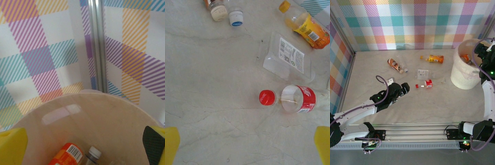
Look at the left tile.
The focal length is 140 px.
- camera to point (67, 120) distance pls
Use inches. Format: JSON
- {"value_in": 12.0}
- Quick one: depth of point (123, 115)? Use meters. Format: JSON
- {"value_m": 0.262}
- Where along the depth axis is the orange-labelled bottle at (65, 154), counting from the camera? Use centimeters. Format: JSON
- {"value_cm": 29.5}
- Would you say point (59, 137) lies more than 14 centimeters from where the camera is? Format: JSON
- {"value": true}
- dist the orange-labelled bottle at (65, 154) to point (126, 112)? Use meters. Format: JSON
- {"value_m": 0.164}
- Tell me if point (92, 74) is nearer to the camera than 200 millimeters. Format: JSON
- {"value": false}
